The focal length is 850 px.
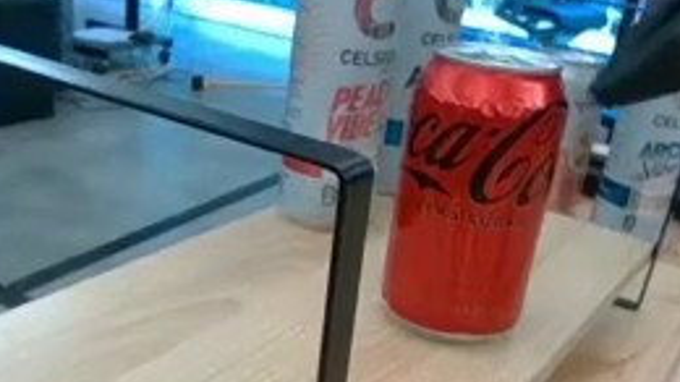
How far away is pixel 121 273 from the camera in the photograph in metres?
0.415

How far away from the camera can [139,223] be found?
2.541 meters

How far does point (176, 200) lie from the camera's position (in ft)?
9.069

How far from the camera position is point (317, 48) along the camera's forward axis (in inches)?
18.63

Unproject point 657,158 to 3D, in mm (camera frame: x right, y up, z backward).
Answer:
(229, 22, -636)

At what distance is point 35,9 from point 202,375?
10.200 ft

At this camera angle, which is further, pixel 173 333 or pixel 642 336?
pixel 642 336

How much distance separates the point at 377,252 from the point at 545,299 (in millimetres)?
95

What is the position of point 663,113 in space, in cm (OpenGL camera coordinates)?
(22.6, 5.3, -62.2)

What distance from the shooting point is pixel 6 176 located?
2.756m

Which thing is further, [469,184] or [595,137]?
[595,137]

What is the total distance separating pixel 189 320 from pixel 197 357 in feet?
0.105

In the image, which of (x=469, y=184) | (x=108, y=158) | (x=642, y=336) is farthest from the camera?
(x=108, y=158)

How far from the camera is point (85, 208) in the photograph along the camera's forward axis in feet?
8.525

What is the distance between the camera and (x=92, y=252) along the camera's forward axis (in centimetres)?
228.9

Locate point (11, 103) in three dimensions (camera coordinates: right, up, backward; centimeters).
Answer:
(-127.1, 33.6, -326.1)

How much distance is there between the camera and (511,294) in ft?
1.298

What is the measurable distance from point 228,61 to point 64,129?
80.0 centimetres

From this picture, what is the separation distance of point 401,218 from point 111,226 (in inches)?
87.08

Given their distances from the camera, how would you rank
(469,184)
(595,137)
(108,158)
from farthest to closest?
(108,158) > (595,137) > (469,184)

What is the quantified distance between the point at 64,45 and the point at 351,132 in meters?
3.093

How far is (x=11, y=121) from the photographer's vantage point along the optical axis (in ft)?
10.863
